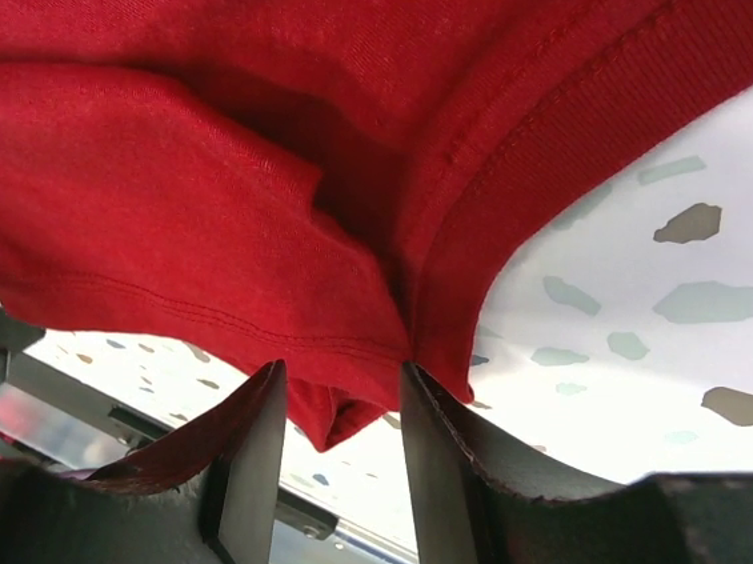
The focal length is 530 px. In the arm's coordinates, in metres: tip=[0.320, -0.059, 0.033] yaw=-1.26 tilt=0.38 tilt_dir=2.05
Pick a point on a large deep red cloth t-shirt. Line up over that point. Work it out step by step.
Large deep red cloth t-shirt: pixel (299, 174)
Where the gripper would land: (357, 338)
Error right in the picture ≈ -0.012 m
Error up in the picture ≈ 0.061 m
Picture right, in the arm's axes = (cos(yaw), sin(yaw)) = (cos(-1.26), sin(-1.26)) = (0.306, -0.952)
Picture up, in the arm's axes = (-sin(yaw), cos(yaw)) = (0.952, 0.306)
Move = error right × picture right + error up × picture up = -0.012 × (0.306, -0.952) + 0.061 × (0.952, 0.306) = (0.054, 0.030) m
Goal = tip + move = (0.320, -0.059) + (0.054, 0.030) = (0.374, -0.029) m
Distance to move = √(0.054² + 0.030²) = 0.062 m
Already lined up (within 0.02 m)? 0.062 ≥ 0.02, so no
